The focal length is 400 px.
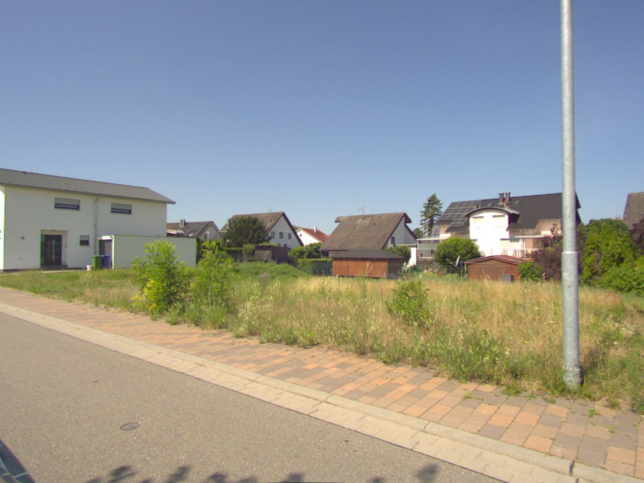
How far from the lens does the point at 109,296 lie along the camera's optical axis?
1211 centimetres

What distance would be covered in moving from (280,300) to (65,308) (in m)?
6.08

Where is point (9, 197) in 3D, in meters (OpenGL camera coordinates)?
(-20.97, 2.88, -26.09)

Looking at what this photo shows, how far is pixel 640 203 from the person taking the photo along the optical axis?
4529 cm

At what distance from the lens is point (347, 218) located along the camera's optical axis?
7189cm

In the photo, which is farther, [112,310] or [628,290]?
[628,290]

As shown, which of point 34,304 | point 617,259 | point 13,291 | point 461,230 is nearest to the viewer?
point 34,304

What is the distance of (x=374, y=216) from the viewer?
68.2 meters

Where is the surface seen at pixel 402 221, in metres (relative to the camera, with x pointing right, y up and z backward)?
(12.92, 3.14, -64.97)

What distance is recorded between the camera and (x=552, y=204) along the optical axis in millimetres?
50463

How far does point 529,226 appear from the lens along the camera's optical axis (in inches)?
1881

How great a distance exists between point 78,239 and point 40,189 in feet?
14.1

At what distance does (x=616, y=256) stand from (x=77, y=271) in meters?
37.1

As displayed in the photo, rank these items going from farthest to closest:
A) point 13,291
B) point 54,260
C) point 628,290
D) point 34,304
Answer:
point 54,260 > point 628,290 > point 13,291 > point 34,304

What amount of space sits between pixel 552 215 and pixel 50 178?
5149cm

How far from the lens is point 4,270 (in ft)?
84.9

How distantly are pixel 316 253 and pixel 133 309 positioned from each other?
64.3 metres

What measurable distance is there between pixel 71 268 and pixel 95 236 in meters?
2.87

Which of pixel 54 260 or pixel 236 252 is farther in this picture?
pixel 236 252

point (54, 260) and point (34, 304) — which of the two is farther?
point (54, 260)

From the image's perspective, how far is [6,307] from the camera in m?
10.6

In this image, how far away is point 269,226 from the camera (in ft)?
259

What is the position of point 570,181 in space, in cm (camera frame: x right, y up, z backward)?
(243, 57, -402)
